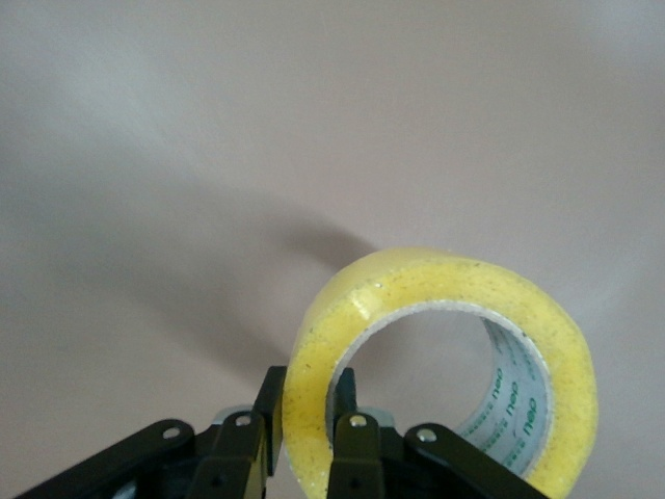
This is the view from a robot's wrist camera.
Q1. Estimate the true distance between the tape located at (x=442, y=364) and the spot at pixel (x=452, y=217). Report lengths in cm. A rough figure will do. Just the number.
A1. 10

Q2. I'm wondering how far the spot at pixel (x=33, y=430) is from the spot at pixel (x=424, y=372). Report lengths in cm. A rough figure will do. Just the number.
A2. 26

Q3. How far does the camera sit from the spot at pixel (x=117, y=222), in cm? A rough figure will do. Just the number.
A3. 26

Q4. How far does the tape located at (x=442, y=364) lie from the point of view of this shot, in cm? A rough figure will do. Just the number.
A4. 28

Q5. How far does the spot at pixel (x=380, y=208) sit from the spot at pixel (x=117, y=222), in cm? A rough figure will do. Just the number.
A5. 17

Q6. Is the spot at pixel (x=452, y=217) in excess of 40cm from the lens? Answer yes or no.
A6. No.

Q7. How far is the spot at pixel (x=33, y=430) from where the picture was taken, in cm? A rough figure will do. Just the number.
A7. 26

